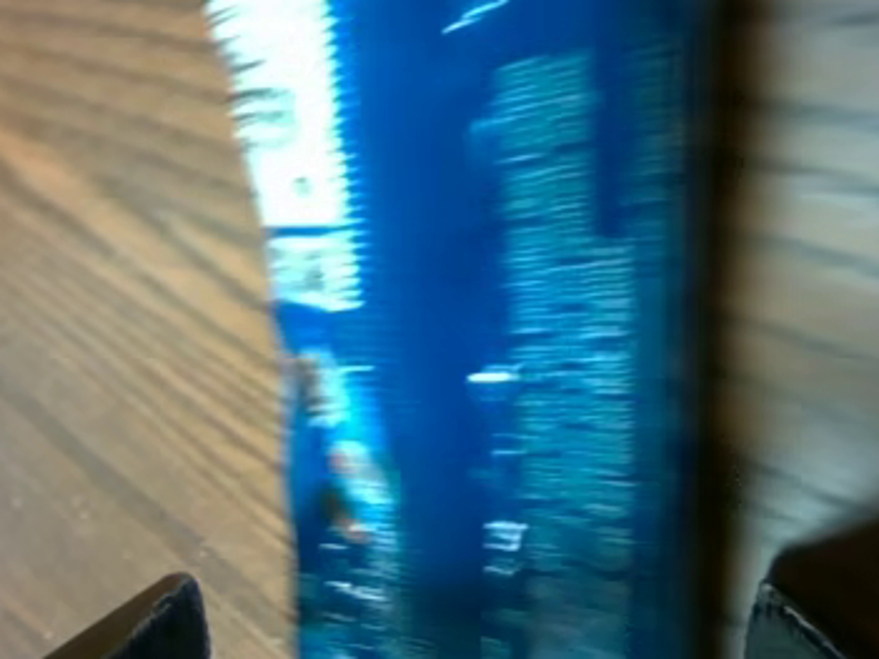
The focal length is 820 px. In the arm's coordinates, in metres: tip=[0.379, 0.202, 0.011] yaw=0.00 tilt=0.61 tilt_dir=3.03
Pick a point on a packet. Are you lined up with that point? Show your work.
Packet: at (457, 18)
Spot straight below the gripper: (495, 600)
Offset right in the picture ≈ -0.007 m
Offset up in the picture ≈ 0.066 m
Picture right, in the arm's axes = (cos(yaw), sin(yaw)) = (cos(0.00), sin(0.00)) = (1.000, 0.000)
Picture up, in the arm's axes = (-sin(yaw), cos(yaw)) = (0.000, 1.000)
Move = offset right × picture right + offset up × picture up = -0.007 × (1.000, 0.000) + 0.066 × (0.000, 1.000) = (-0.007, 0.066) m
Target = tip + move = (0.379, 0.202) + (-0.007, 0.066) = (0.372, 0.268) m
Distance to move = √((-0.007)² + 0.066²) = 0.066 m
Lined up (within 0.02 m)? 0.066 ≥ 0.02, so no
